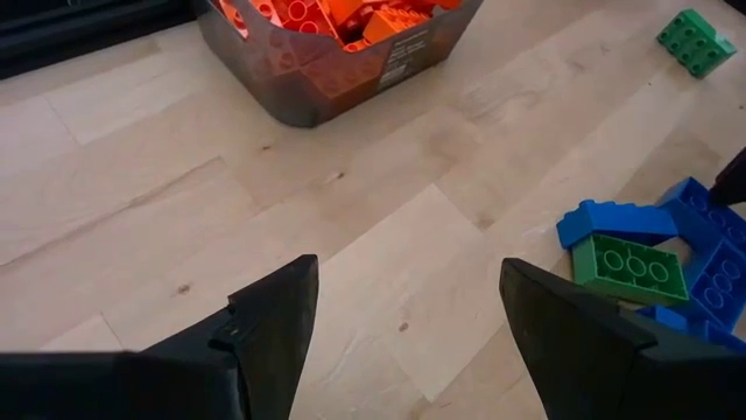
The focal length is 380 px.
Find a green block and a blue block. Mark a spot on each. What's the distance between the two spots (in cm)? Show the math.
Green block: at (631, 272), depth ~ 23.8 cm
Blue block: at (638, 223), depth ~ 24.4 cm
Difference across the image ~ 3.2 cm
Depth difference = 24.4 - 23.8 = 0.6 cm
Distance = sqrt(difference across the image**2 + depth difference**2) = sqrt(3.2**2 + 0.6**2) = 3.3 cm
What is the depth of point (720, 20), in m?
0.464
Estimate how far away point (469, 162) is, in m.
0.278
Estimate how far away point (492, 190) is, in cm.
27.1
